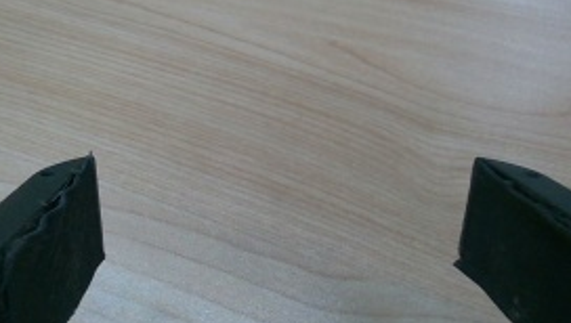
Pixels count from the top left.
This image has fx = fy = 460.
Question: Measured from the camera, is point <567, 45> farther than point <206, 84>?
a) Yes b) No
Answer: a) Yes

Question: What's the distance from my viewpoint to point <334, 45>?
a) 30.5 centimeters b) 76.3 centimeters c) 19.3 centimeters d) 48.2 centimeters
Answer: c) 19.3 centimeters

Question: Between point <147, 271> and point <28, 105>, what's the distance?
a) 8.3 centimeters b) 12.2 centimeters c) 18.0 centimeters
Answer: a) 8.3 centimeters

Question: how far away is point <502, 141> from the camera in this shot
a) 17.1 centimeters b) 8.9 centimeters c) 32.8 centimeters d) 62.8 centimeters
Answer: a) 17.1 centimeters

